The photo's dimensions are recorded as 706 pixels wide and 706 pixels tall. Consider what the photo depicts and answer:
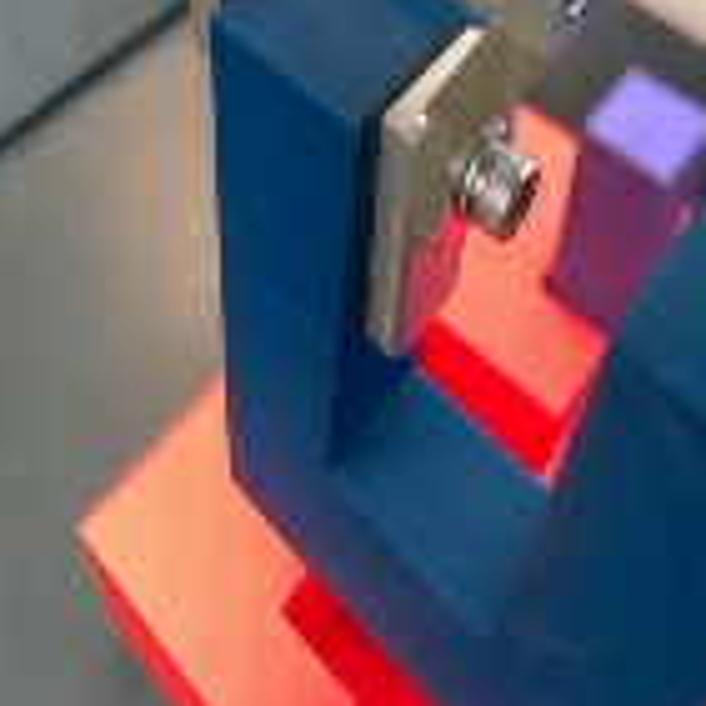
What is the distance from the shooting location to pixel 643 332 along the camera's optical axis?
0.100 m

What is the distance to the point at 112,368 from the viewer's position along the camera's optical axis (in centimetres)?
34.6

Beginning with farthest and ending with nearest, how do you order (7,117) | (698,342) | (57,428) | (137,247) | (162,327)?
(7,117)
(137,247)
(162,327)
(57,428)
(698,342)

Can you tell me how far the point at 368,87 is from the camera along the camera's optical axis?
0.117 metres

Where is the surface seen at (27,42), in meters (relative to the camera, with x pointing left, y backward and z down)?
(0.182, -0.427, -0.130)

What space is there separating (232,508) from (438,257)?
13.5 cm

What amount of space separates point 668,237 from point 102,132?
0.294 meters

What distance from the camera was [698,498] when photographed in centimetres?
10.1

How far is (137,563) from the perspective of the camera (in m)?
0.239

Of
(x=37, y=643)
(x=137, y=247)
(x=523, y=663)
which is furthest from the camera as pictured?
(x=137, y=247)

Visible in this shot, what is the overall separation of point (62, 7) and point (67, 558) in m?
0.257

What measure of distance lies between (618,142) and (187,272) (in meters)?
0.204

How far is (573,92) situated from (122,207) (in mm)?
228

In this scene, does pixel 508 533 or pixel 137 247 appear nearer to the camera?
pixel 508 533

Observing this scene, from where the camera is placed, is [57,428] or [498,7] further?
[57,428]

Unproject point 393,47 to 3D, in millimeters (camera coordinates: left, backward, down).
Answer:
(-6, -122, -35)

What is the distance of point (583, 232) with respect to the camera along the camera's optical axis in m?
0.275

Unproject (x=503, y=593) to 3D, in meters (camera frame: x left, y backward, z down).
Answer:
(-0.029, -0.156, 0.036)

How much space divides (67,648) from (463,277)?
0.181 meters

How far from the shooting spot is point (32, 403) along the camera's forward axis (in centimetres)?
33.6

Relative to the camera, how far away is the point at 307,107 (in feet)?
0.387

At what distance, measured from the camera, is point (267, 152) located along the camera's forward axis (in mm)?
129

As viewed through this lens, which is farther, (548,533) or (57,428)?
(57,428)
